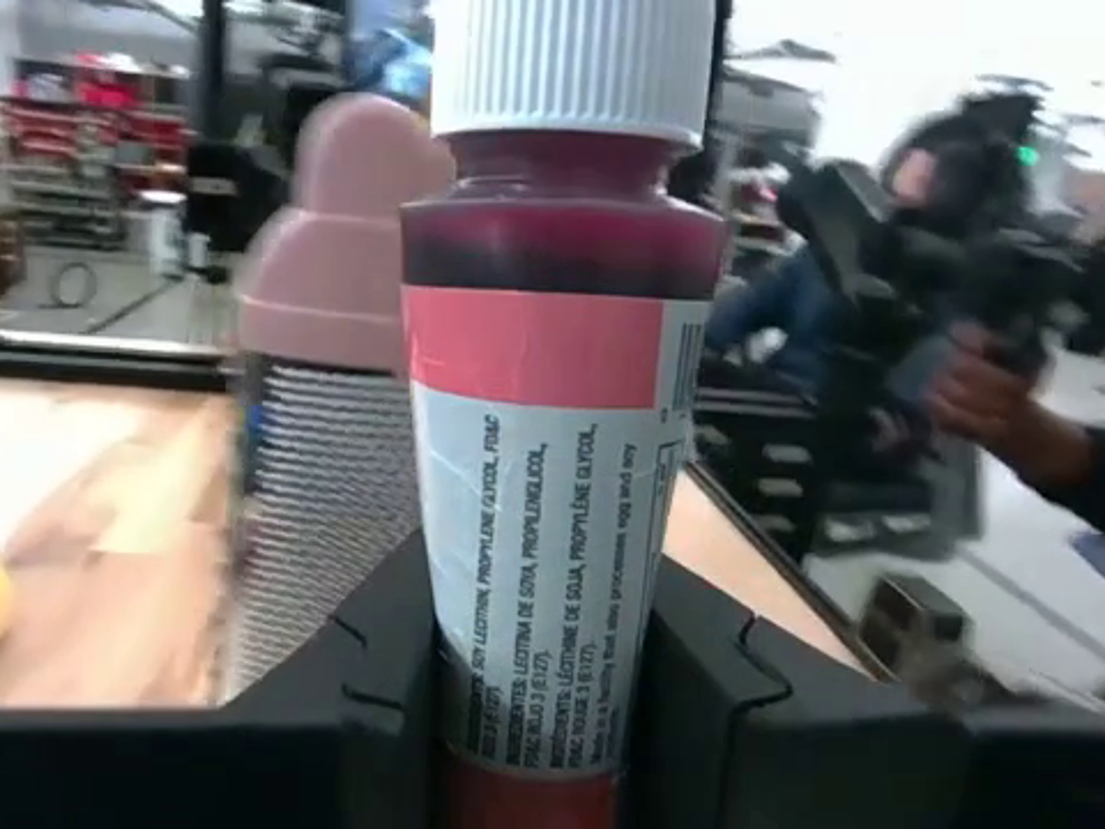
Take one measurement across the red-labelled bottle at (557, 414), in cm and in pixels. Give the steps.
Physical span ≈ 2.6 cm
Endpoints: (415, 414), (689, 414)
Apparent span = 689 − 415 = 274 px
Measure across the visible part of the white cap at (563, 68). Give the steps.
Physical span ≈ 2.4 cm
Endpoints: (434, 66), (711, 72)
Apparent span = √((711 − 434)² + (72 − 66)²) = 277 px
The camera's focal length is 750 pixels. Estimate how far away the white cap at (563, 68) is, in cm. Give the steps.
Depth = focal length × physical span ÷ apparent span = 750 × 2.4 ÷ 277 = 6.5 cm
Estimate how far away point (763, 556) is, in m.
0.534
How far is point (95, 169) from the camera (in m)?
4.685
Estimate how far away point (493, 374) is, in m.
0.066
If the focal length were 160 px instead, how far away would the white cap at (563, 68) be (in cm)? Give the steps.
Depth = focal length × physical span ÷ apparent span = 160 × 2.4 ÷ 277 = 1.4 cm
